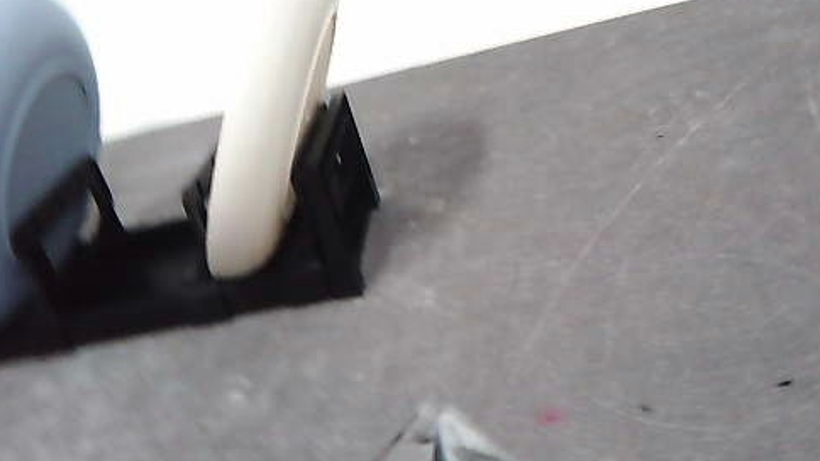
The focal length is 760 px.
In this wrist camera shot, should the blue plate @ [5, 116] be moved to the right or to the left to line up with the gripper? right
Which vertical image direction should the gripper follow to line up with the blue plate @ [5, 116]? up
